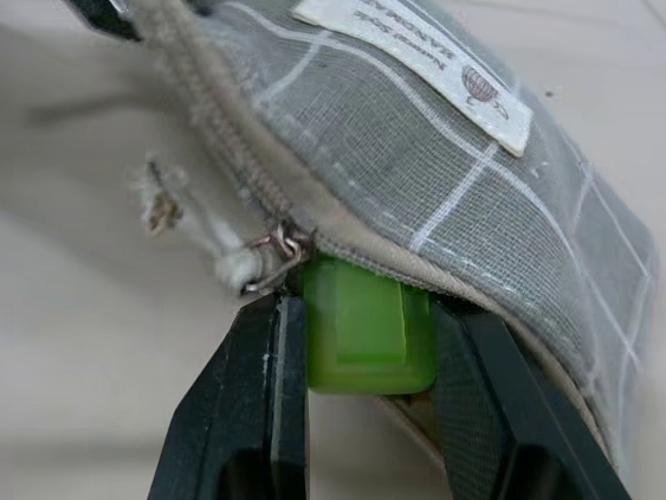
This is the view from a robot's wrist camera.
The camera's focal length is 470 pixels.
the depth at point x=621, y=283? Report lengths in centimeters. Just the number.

15.2

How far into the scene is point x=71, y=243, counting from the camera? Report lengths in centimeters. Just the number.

14.6

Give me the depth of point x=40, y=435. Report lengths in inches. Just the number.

4.6

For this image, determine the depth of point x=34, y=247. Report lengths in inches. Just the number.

5.7

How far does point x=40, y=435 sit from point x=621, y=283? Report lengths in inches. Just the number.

6.9

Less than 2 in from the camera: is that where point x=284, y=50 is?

Nope

